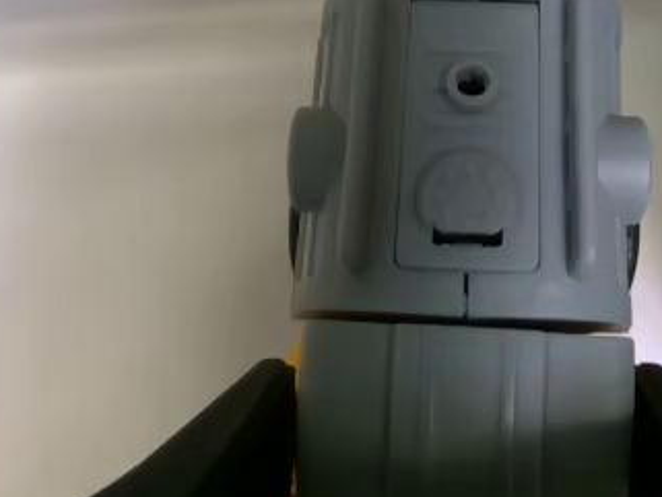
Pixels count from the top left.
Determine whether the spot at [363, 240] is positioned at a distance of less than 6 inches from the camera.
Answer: Yep
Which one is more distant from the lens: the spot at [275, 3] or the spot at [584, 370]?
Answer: The spot at [275, 3]
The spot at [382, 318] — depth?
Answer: 3.3 inches
